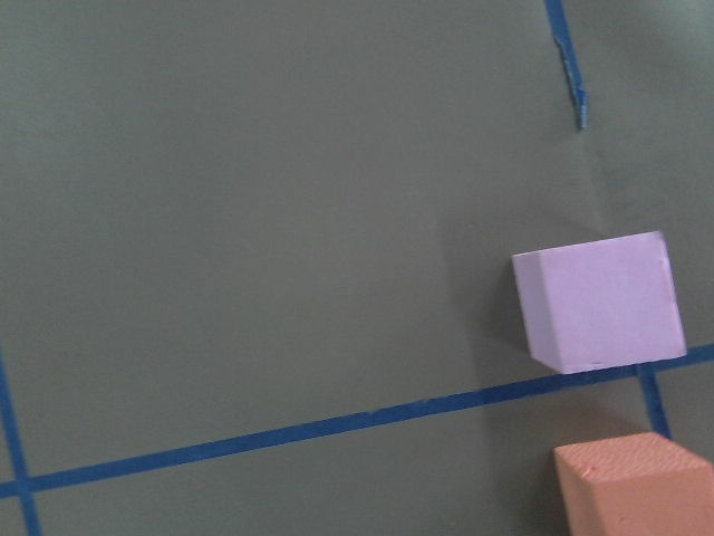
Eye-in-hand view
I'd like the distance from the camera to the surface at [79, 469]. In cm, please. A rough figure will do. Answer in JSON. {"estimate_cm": 33}
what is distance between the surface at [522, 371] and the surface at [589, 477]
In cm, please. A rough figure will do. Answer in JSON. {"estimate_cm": 7}
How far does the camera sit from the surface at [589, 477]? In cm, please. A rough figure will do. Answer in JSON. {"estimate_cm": 26}
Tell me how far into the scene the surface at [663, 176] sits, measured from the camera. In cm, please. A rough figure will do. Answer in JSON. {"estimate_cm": 31}
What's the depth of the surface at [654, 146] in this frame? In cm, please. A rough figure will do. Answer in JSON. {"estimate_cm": 31}
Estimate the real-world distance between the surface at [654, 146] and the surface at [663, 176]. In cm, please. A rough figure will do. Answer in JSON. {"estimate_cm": 2}
